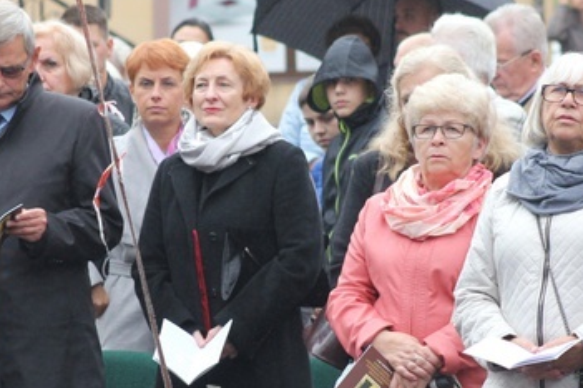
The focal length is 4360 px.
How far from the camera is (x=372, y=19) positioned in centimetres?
2276

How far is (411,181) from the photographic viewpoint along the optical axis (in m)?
13.8

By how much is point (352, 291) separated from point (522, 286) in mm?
1438

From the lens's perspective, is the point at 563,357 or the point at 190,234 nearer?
the point at 563,357

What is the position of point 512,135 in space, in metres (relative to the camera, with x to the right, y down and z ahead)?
(0.73, -0.19, 14.34)

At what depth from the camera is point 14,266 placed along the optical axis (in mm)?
14308

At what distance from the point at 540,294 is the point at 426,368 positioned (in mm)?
872

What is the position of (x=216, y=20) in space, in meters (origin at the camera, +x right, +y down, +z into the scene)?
(-0.77, -1.79, 44.93)

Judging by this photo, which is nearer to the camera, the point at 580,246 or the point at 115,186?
the point at 580,246

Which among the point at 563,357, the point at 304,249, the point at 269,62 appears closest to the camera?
the point at 563,357

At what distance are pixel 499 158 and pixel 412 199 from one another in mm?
540

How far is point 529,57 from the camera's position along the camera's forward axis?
18.2 metres

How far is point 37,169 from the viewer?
14.4 m

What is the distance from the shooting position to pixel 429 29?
21069 millimetres

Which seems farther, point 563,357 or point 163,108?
point 163,108

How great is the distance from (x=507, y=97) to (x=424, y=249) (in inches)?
200

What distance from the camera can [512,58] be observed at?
1821cm

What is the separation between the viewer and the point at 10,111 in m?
14.6

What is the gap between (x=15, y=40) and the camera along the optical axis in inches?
574

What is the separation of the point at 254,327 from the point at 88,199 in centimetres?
89

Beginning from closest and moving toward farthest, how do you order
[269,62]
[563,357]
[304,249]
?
[563,357] → [304,249] → [269,62]

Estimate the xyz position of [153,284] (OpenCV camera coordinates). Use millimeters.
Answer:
(-460, 302, 14532)

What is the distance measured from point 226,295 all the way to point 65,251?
56 cm
